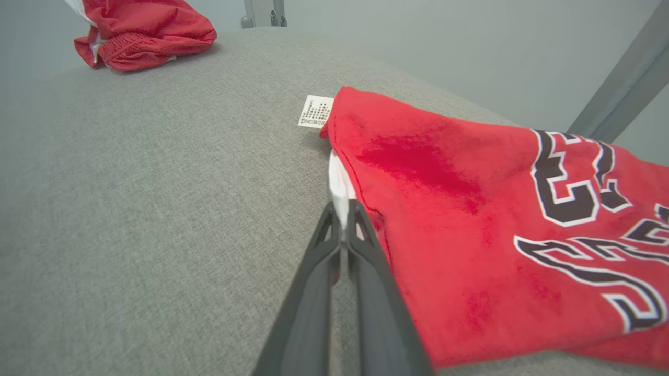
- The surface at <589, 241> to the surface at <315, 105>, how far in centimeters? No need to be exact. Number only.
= 19
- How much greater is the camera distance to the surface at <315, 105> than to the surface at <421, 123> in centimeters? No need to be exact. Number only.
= 5
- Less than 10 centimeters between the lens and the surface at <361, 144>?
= No
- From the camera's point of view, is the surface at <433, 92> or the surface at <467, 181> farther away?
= surface at <433, 92>
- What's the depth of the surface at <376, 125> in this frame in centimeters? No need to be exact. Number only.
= 16
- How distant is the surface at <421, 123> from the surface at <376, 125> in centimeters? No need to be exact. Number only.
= 3
